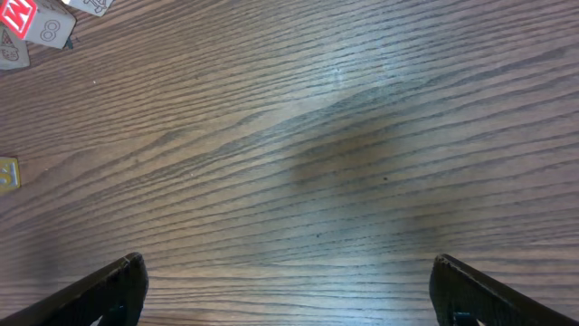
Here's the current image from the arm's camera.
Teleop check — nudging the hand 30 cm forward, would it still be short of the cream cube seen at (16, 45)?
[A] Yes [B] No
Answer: [B]
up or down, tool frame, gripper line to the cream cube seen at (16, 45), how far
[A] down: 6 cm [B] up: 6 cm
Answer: [B]
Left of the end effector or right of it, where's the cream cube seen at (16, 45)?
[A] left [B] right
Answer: [A]
